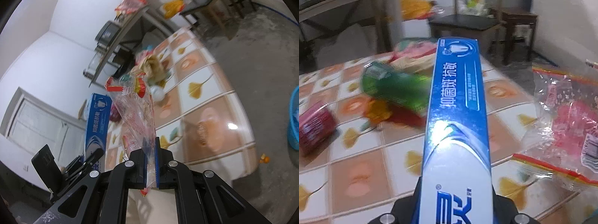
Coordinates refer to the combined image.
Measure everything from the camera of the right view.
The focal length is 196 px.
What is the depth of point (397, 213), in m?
0.08
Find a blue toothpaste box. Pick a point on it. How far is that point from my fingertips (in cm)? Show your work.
Where the fingertips would meet: at (450, 186), depth ≈ 13.1 cm
Blue toothpaste box: at (455, 144), depth ≈ 10.4 cm
Forward = object depth − fingertip depth = 10.4 − 13.1 = -2.7 cm
Right of the fingertips ≈ 0.3 cm
Down from the fingertips ≈ -3.0 cm
Distance = √(forward² + right² + down²) = √((-2.7)² + 0.3² + (-3.0)²) = 4.0 cm
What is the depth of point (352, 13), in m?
1.36
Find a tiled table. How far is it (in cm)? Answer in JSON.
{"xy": [356, 176], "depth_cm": 25.8}
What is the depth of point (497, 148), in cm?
28.5
